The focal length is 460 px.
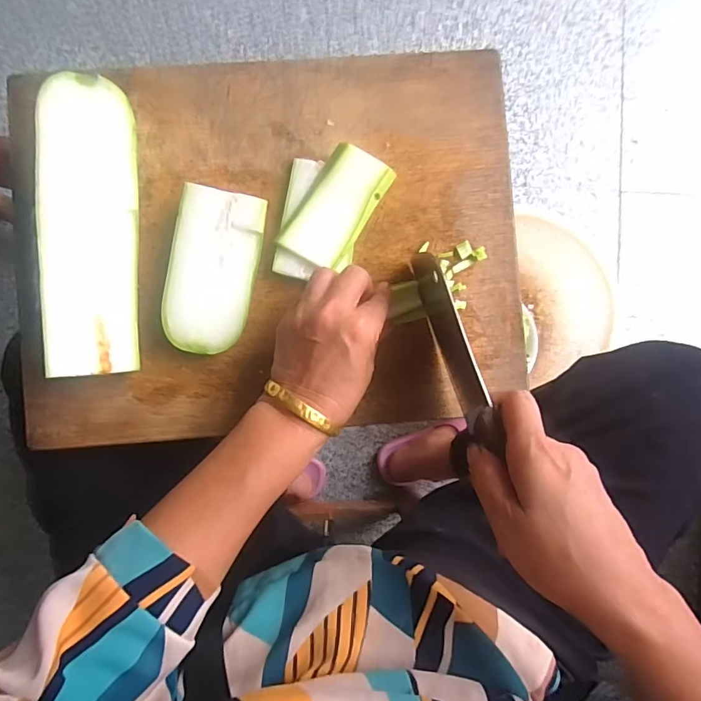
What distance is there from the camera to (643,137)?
0.810m

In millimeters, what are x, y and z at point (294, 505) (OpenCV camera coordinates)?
(-84, 230, 685)

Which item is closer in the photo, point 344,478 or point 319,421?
point 319,421

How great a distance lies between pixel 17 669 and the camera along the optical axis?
21.1 centimetres

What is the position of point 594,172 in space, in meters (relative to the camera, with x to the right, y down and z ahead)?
(0.409, -0.299, 0.792)

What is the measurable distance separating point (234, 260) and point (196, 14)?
0.703m

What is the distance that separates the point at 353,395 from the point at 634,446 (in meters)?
0.257

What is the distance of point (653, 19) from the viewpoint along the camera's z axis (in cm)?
81.9

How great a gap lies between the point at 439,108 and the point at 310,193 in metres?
0.132

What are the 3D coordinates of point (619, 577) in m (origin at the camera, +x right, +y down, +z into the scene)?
(0.128, 0.108, 0.221)

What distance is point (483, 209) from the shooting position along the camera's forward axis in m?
0.379

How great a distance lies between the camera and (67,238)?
31.9 centimetres

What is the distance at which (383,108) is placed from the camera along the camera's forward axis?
1.262ft

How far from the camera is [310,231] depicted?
35.3 centimetres

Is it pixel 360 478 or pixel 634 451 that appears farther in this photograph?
pixel 360 478

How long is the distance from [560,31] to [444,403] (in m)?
0.792

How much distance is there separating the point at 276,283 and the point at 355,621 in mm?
245

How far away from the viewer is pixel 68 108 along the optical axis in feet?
1.067

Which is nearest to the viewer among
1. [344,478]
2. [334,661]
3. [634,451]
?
[334,661]

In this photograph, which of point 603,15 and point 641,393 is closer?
point 641,393

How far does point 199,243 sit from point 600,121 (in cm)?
77.0

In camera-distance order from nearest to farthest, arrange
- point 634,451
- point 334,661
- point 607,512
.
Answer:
point 607,512 < point 334,661 < point 634,451

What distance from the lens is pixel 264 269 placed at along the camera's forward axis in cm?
36.7
